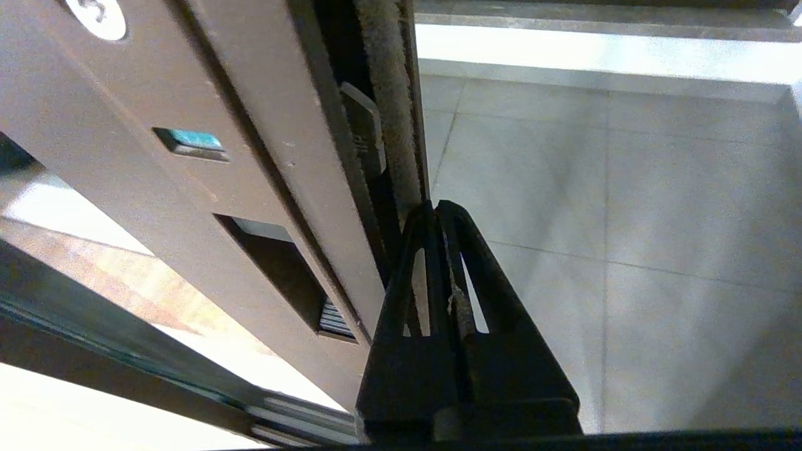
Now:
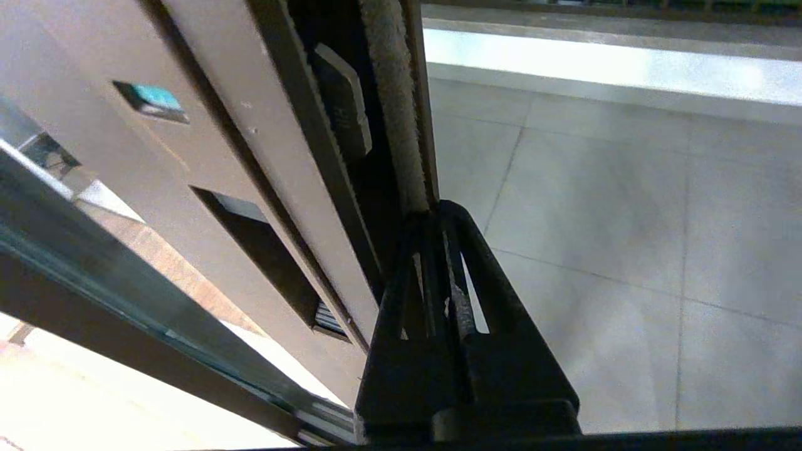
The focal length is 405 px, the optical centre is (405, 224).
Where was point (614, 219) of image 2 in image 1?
[543, 194]
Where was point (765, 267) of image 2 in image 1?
[675, 227]
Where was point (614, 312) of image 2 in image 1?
[547, 281]
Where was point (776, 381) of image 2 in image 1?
[685, 326]
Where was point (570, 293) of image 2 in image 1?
[506, 267]
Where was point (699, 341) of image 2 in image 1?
[621, 299]
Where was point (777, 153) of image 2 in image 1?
[681, 123]
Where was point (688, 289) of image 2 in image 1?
[611, 252]
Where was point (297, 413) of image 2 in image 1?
[248, 409]
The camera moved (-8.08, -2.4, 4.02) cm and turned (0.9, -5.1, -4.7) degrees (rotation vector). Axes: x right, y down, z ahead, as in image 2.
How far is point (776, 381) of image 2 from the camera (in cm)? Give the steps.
In image 1: (685, 326)
Lens distortion: small
Corrected for the turn = (685, 326) rotated by (-0.9, 5.1, 4.7) degrees = (733, 366)
Parallax in x = 733 - 776 = -43 px
Pixels from centre = 733 - 405 = 328 px
Depth = (focal length × move right - pixels from centre × move ahead) / parallax = (405 × (-8.08) - 328 × 4.02) / (-43) = (-3272.4 - 1318.56) / (-43) = -4590.96 / (-43) = 106.8 cm
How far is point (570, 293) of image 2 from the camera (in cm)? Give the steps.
In image 1: (506, 267)
Lens distortion: small
Corrected for the turn = (506, 267) rotated by (-0.9, 5.1, 4.7) degrees = (541, 285)
Parallax in x = 541 - 570 = -29 px
Pixels from centre = 541 - 405 = 136 px
Depth = (focal length × move right - pixels from centre × move ahead) / parallax = (405 × (-8.08) - 136 × 4.02) / (-29) = (-3272.4 - 546.72) / (-29) = -3819.12 / (-29) = 131.7 cm
